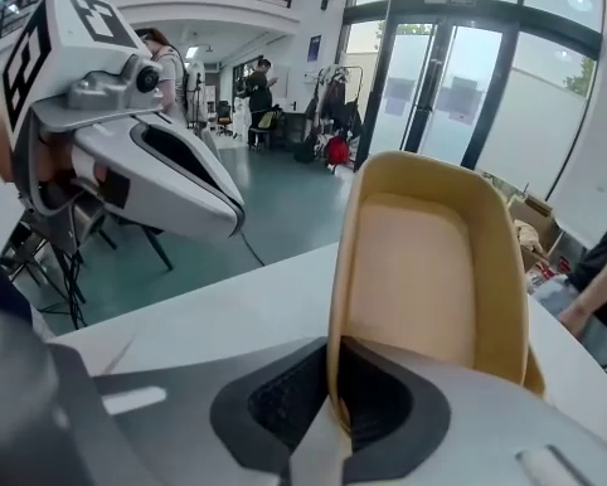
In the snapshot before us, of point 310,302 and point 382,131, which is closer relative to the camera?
point 310,302

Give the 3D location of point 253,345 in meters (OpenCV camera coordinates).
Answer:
(-0.042, 0.081, 0.141)

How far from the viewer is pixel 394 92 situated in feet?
6.447

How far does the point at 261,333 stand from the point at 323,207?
1859mm

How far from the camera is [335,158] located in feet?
8.467

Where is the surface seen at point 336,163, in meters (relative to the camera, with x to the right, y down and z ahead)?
(0.458, -1.167, 2.620)

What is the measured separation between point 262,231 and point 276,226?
5.13 inches

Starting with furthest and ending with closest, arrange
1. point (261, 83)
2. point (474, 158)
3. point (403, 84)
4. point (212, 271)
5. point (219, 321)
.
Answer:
point (261, 83), point (403, 84), point (474, 158), point (212, 271), point (219, 321)

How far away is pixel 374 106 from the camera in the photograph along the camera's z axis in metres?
2.262

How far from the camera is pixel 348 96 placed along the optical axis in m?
2.234

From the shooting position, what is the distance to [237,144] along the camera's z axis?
393.9cm

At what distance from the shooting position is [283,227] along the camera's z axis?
5.251 feet

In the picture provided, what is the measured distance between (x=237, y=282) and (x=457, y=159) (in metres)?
2.545

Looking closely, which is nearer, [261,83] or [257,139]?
[261,83]

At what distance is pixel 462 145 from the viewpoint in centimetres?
155.1

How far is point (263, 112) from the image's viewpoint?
2999 millimetres

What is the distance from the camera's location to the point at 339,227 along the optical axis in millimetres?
1669

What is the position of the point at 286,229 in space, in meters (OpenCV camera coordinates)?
(-0.141, -0.109, 1.577)

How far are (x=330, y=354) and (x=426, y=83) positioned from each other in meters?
2.857

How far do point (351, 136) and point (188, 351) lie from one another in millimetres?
2890

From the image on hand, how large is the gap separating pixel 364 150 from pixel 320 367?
10.277 ft

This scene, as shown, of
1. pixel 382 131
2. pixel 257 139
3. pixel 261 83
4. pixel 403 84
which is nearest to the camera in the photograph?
pixel 403 84

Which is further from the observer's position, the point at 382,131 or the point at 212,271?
the point at 382,131
